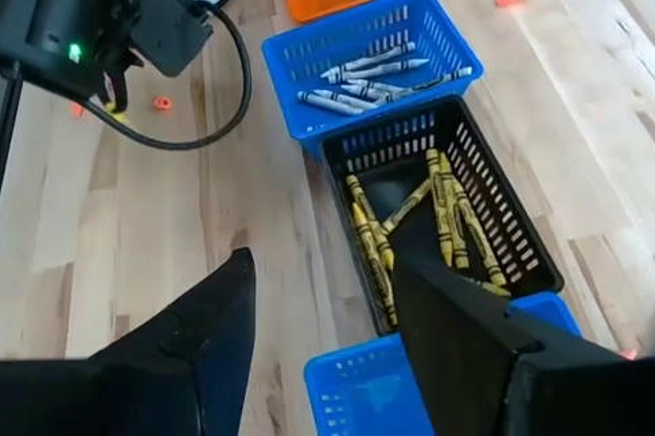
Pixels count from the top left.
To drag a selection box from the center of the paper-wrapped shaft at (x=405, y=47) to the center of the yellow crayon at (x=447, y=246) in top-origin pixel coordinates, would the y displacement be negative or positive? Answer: positive
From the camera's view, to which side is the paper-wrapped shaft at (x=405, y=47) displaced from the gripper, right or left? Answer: right
